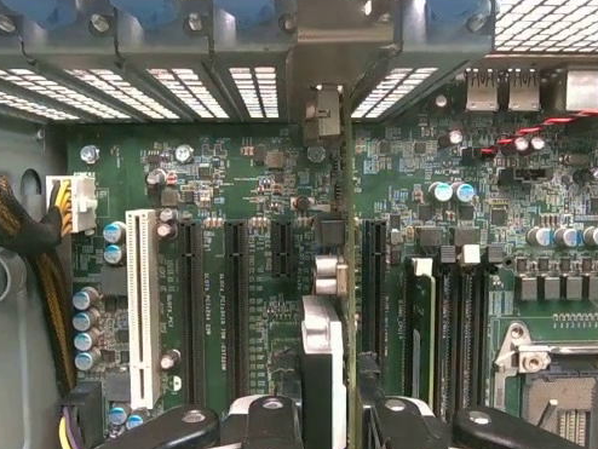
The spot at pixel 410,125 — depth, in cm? 21.2 cm
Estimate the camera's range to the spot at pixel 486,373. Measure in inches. 8.6 in
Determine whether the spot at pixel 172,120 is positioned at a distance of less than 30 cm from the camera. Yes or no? Yes
